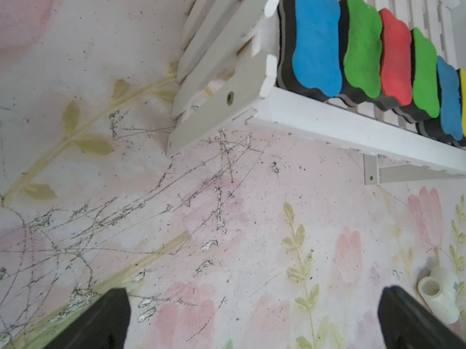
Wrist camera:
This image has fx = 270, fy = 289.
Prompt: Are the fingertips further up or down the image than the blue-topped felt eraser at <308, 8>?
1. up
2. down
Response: 2

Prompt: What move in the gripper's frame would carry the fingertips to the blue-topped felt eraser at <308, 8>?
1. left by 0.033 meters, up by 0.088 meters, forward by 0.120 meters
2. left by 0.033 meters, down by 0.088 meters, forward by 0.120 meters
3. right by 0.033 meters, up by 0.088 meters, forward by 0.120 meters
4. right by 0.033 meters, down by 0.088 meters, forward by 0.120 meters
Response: 3

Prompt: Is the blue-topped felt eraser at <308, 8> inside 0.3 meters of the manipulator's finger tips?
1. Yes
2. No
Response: 1

